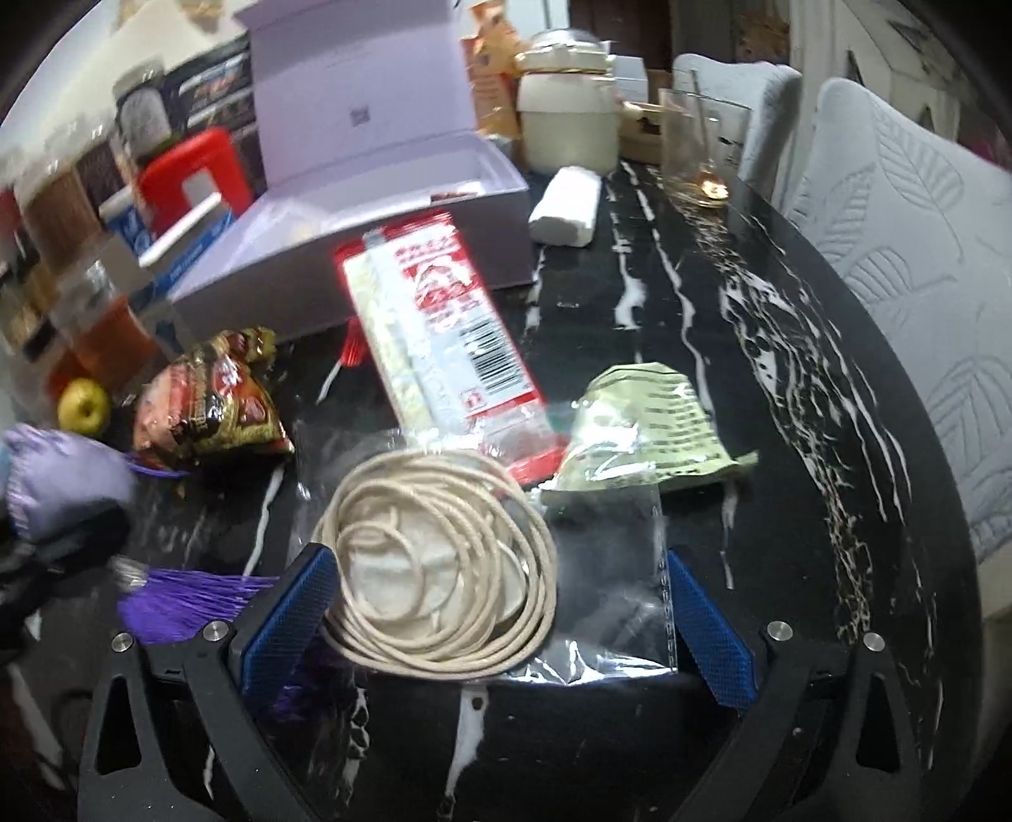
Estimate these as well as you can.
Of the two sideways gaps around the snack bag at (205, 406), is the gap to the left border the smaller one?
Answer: yes
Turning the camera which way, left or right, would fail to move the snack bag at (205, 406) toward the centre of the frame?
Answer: right
